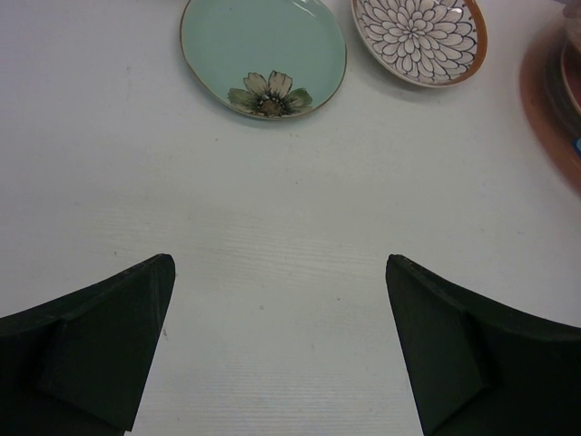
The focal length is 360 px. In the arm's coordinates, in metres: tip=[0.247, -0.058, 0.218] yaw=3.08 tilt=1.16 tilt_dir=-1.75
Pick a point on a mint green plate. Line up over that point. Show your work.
Mint green plate: pixel (263, 54)
Where the gripper would land: (231, 293)
Gap right in the picture ≈ 0.024 m
Gap up in the picture ≈ 0.277 m
Picture right, in the arm's axes = (cos(yaw), sin(yaw)) = (cos(3.08), sin(3.08)) = (-0.998, 0.062)
Picture up, in the arm's axes = (-sin(yaw), cos(yaw)) = (-0.062, -0.998)
Move = gap right × picture right + gap up × picture up = 0.024 × (-0.998, 0.062) + 0.277 × (-0.062, -0.998) = (-0.041, -0.275) m
New position = tip + move = (0.247, -0.058) + (-0.041, -0.275) = (0.206, -0.333) m
Distance to move = √((-0.041)² + (-0.275)²) = 0.278 m
Lined up to begin with (within 0.02 m)? 0.278 ≥ 0.02, so no
